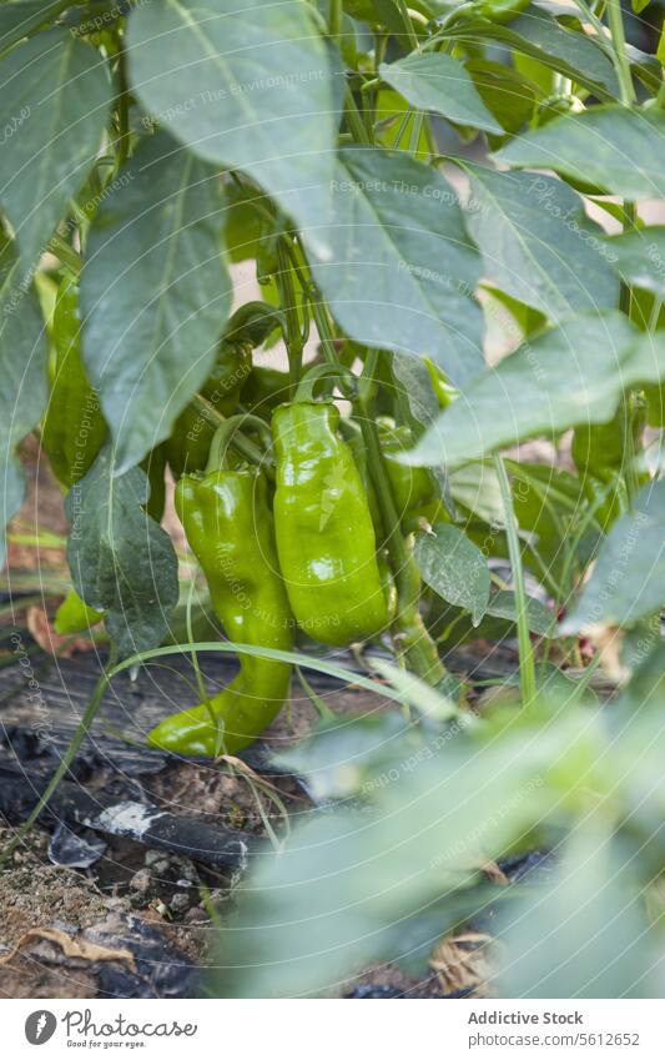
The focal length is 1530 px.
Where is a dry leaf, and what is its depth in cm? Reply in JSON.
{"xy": [54, 638], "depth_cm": 76.7}
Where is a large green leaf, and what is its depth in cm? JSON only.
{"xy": [378, 860], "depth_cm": 51.1}
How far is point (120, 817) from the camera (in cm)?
59.7
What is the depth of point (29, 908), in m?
0.551
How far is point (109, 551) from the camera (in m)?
0.552
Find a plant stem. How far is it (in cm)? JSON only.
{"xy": [398, 549], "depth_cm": 58.9}
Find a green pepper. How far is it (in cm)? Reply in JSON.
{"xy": [236, 606], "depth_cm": 59.9}
